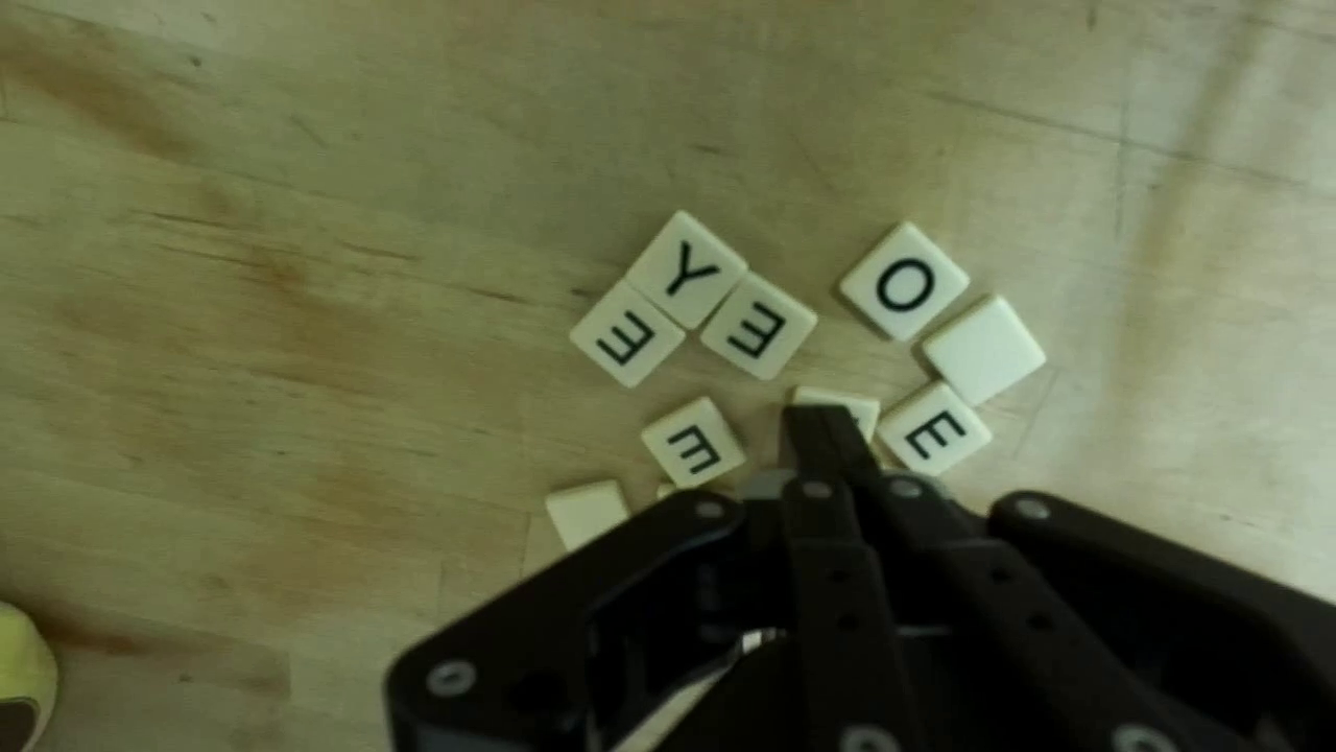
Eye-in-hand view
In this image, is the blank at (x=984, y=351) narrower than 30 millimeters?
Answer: Yep.
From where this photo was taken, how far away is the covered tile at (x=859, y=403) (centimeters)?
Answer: Approximately 17.1 centimeters.
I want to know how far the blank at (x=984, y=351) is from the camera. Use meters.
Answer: Close to 0.162 meters.
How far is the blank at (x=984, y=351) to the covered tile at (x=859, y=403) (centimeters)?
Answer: Somewhere around 2.8 centimeters.
